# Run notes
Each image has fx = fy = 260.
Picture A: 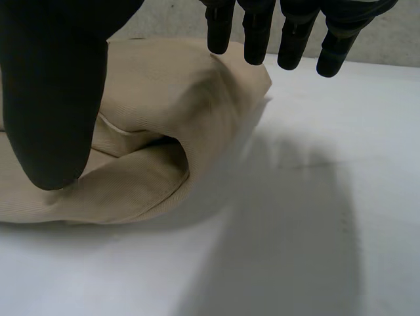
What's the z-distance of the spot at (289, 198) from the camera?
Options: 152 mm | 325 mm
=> 152 mm
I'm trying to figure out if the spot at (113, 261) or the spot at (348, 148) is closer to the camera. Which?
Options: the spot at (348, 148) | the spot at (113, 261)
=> the spot at (113, 261)
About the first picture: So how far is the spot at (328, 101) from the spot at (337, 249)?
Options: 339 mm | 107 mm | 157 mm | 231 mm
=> 231 mm
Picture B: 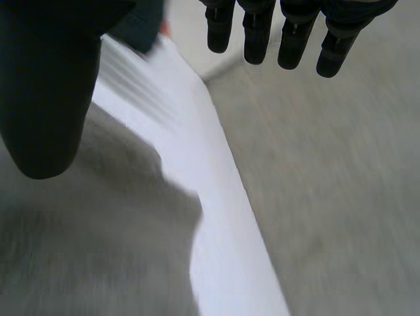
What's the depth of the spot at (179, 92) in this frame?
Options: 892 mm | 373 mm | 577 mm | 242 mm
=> 577 mm
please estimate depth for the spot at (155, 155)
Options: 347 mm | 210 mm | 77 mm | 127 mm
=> 347 mm
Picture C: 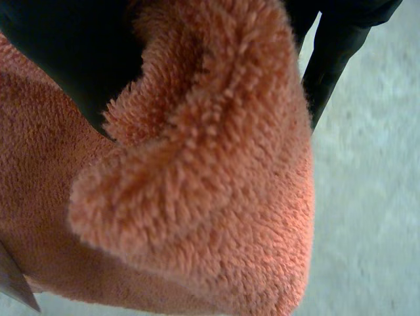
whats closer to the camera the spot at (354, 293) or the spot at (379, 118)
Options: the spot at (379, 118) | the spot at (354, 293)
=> the spot at (354, 293)
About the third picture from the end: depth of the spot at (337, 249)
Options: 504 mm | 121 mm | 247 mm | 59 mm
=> 121 mm
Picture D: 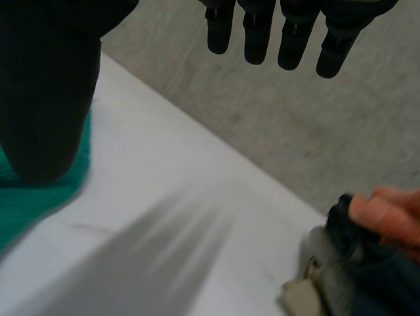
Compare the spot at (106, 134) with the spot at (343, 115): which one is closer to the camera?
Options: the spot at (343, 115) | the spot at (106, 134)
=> the spot at (106, 134)
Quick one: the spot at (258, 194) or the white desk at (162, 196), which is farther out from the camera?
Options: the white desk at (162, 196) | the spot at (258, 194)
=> the spot at (258, 194)
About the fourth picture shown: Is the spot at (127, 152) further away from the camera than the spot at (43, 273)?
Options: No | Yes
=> Yes
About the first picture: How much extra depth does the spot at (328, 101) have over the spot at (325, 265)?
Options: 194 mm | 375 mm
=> 194 mm
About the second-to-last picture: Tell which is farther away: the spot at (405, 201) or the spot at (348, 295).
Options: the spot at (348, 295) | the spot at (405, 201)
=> the spot at (405, 201)
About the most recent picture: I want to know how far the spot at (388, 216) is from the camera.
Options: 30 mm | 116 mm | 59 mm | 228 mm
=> 228 mm
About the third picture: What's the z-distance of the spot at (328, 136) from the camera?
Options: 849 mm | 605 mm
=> 605 mm
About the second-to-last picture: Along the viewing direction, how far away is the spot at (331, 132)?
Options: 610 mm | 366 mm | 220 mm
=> 610 mm
